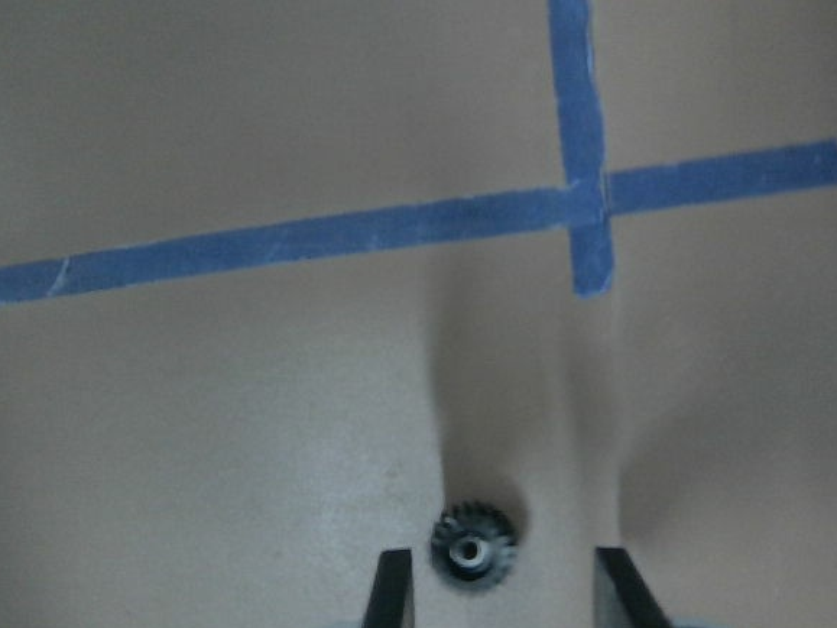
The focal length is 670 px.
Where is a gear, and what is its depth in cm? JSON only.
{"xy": [473, 540], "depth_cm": 17.6}
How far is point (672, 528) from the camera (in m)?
0.170
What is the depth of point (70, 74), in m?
0.169
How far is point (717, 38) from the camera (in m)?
0.147
